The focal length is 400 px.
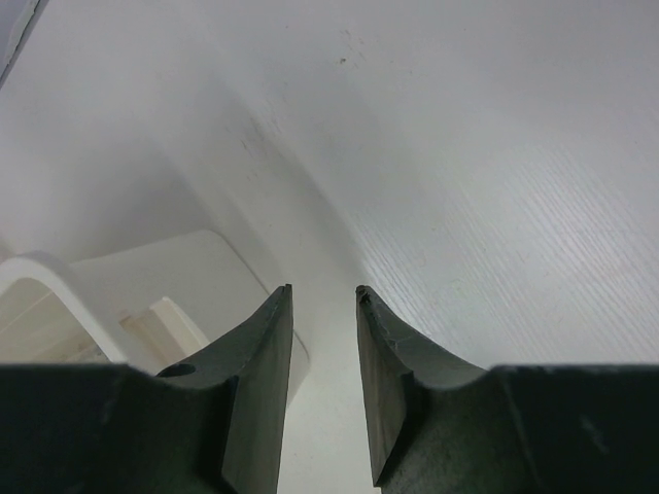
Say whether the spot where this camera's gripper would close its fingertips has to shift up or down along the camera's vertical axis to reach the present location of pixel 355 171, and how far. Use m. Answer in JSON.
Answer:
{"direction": "up", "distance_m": 0.080}

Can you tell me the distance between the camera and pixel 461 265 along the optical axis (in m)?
0.321

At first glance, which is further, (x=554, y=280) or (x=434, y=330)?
(x=434, y=330)

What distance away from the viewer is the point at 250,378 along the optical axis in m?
0.071

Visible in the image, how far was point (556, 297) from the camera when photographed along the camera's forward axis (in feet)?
0.994

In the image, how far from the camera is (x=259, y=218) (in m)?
0.376

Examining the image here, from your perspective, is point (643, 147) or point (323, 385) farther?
point (323, 385)

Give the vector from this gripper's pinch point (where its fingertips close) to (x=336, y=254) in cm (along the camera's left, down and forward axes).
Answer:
(-0.8, -1.1, 20.9)

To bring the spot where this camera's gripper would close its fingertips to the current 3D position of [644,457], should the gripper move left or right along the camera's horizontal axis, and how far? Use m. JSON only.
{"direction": "right", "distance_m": 0.026}

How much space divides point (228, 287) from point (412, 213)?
0.546 feet

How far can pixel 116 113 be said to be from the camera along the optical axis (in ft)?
1.316

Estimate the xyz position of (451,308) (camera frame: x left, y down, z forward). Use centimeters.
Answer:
(-10.2, 5.0, 33.4)

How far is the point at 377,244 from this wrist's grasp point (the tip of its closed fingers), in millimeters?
198

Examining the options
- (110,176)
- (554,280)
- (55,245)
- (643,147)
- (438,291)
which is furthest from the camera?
(55,245)

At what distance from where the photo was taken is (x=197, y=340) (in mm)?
250

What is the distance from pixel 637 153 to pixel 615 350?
14.4cm

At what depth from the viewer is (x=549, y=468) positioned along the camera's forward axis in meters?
0.030

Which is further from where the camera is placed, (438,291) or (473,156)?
(438,291)

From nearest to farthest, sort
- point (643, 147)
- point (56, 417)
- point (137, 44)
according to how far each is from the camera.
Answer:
point (56, 417), point (643, 147), point (137, 44)

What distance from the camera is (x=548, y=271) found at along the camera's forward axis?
300 mm

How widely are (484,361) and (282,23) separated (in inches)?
12.73

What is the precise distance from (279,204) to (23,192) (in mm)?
347

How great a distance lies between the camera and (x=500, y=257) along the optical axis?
30.9 centimetres

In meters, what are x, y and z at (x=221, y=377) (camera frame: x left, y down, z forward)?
(0.018, 0.022, 0.069)

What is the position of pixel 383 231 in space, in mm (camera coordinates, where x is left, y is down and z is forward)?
(-45, -14, 337)

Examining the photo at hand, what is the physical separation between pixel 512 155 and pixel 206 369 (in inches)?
10.91

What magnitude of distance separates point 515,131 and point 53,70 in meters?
0.453
